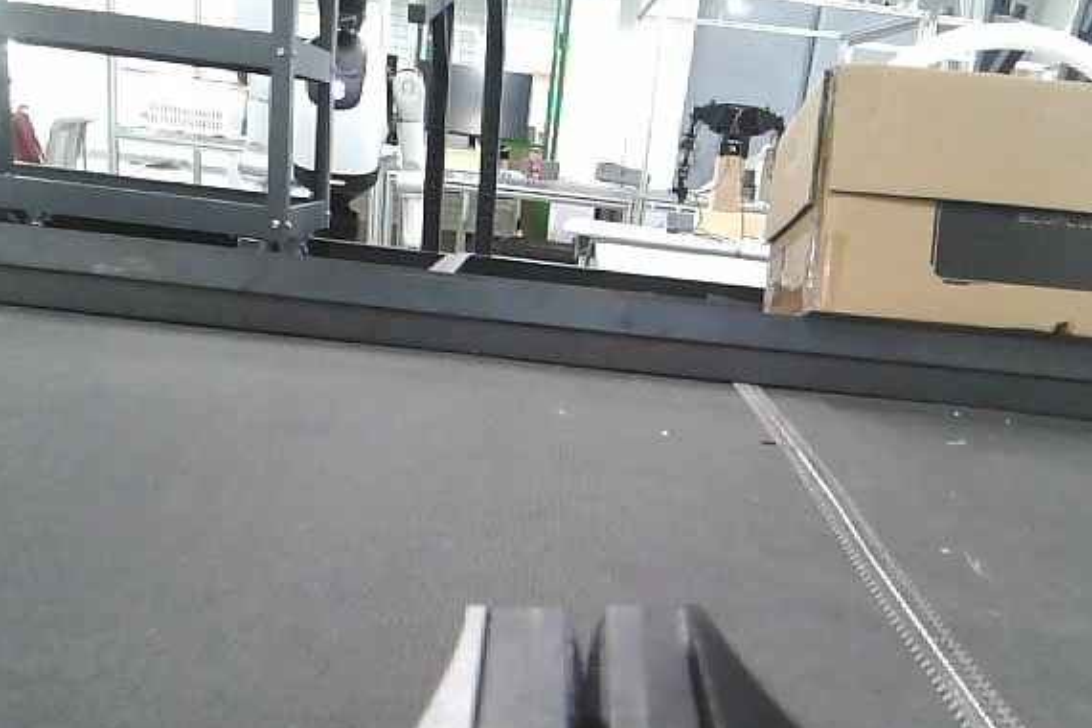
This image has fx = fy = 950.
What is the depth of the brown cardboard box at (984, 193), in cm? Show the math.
Physical size ≈ 23.6 cm
Edge pixels: (974, 323), (994, 75)
Size in pixels = √((994 - 974)² + (323 - 75)²) = 249 px
Depth = focal length × physical size / size in pixels = 950 × 23.6 / 249 = 90.0 cm
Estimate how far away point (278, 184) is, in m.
1.601
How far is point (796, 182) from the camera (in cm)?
102.9
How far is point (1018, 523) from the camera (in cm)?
65.2
